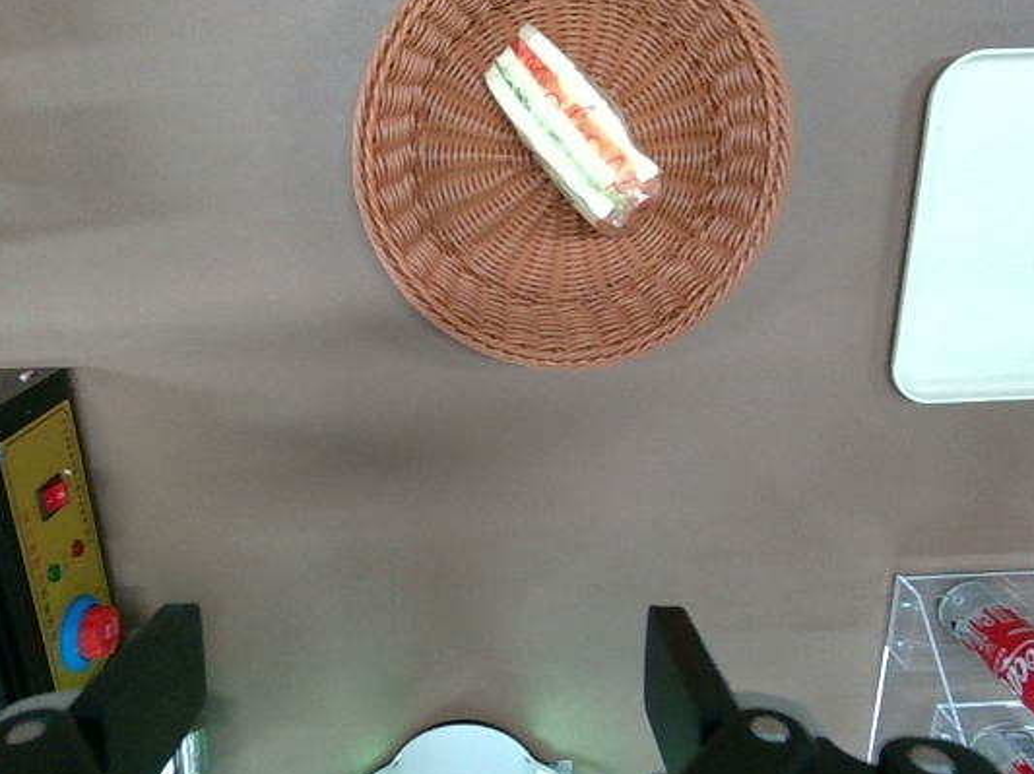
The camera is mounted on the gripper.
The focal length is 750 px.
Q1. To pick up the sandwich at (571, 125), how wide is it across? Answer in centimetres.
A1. 5.3

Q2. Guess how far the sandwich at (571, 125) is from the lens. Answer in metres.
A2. 0.460

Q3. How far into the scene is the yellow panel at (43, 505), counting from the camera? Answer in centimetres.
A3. 55.2

